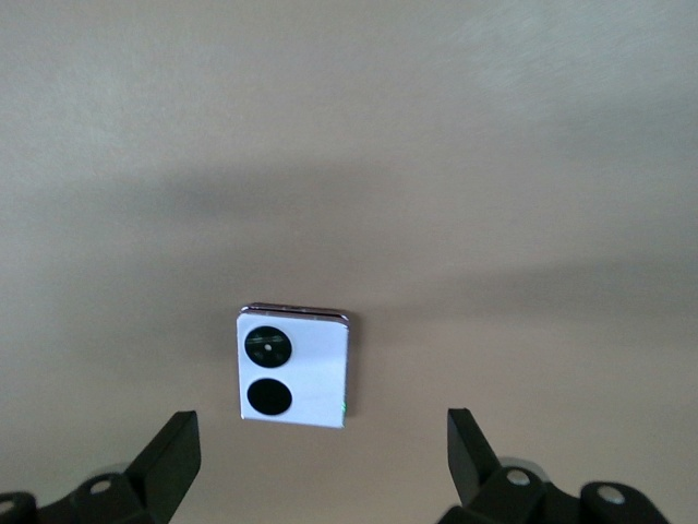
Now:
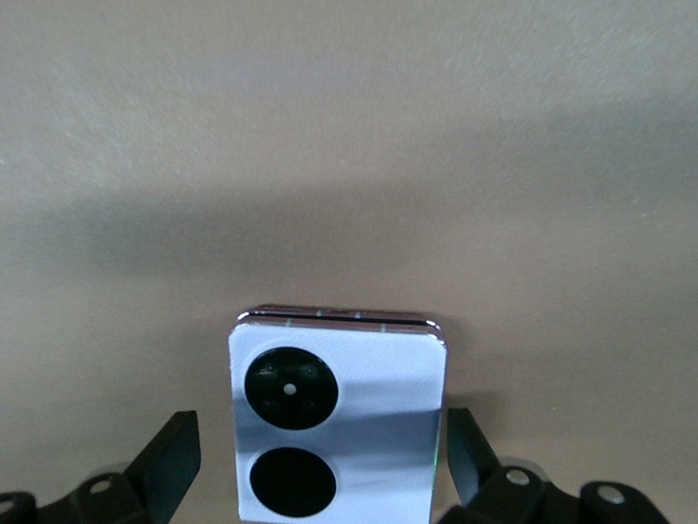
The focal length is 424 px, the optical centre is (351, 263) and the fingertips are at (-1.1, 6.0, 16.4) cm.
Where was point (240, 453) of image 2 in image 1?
[242, 381]
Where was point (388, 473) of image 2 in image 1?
[317, 393]
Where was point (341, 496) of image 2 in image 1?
[295, 404]
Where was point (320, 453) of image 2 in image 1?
[284, 381]
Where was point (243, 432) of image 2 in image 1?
[243, 370]
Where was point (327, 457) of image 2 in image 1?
[288, 384]
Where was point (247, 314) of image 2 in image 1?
[246, 308]
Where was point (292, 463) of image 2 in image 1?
[270, 386]
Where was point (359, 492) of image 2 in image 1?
[303, 403]
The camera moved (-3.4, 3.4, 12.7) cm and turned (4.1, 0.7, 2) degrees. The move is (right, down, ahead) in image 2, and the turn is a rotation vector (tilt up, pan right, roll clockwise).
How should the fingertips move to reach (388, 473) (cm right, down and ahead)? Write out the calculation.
Match in image 1: (317, 393)
Lens distortion: small
Corrected for the turn = (317, 393) rotated by (-4.1, -0.7, -2) degrees = (316, 428)
Shift in x = 316 − 388 = -72 px
Pixels from centre = 316 − 351 = -35 px
Depth = (focal length × move right − pixels from centre × move ahead) / shift = (424 × (-3.4) − (-35) × 12.7) / (-72) = (-1441.6 − (-444.5)) / (-72) = -997.1 / (-72) = 13.8 cm
Right of the camera = (x − centre x) × depth / focal length = (388 − 351) × 13.8 / 424 = 1.2 cm
Down from the camera = (y − centre y) × depth / focal length = (473 − 263) × 13.8 / 424 = 6.8 cm
From the fingertips = (right, down, depth) − fingertips = (1.2, 6.8, 13.8) − (-1.1, 6.0, 16.4) = (2.3, 0.8, -2.6) cm
Between the fingers? maybe
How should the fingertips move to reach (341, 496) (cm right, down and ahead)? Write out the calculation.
Match in image 1: (295, 404)
Lens distortion: small
Corrected for the turn = (295, 404) rotated by (-4.1, -0.7, -2) degrees = (294, 441)
Shift in y = 441 − 496 = -55 px
Pixels from centre = 441 − 263 = 178 px
Depth = (focal length × move down − pixels from centre × move ahead) / shift = (424 × 3.4 − 178 × 12.7) / (-55) = (1441.6 − 2260.6) / (-55) = -819 / (-55) = 14.9 cm
Right of the camera = (x − centre x) × depth / focal length = (341 − 351) × 14.9 / 424 = -0.4 cm
Down from the camera = (y − centre y) × depth / focal length = (496 − 263) × 14.9 / 424 = 8.2 cm
From the fingertips = (right, down, depth) − fingertips = (-0.4, 8.2, 14.9) − (-1.1, 6.0, 16.4) = (0.7, 2.2, -1.5) cm
Between the fingers? no
